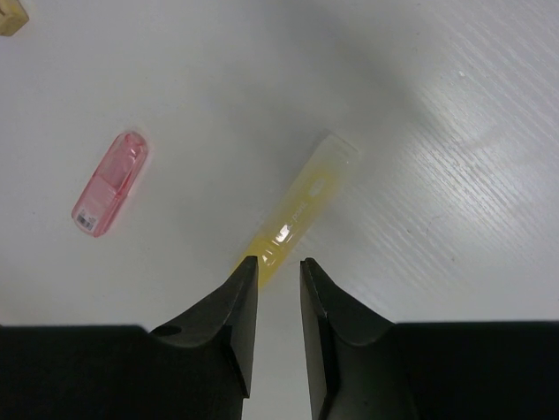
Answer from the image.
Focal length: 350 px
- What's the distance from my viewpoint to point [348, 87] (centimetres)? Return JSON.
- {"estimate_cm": 18.6}
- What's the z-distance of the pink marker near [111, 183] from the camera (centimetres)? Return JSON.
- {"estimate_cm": 23.6}
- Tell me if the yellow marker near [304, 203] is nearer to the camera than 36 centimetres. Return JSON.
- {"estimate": true}
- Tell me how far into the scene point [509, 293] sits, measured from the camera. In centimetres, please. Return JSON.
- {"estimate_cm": 19.7}
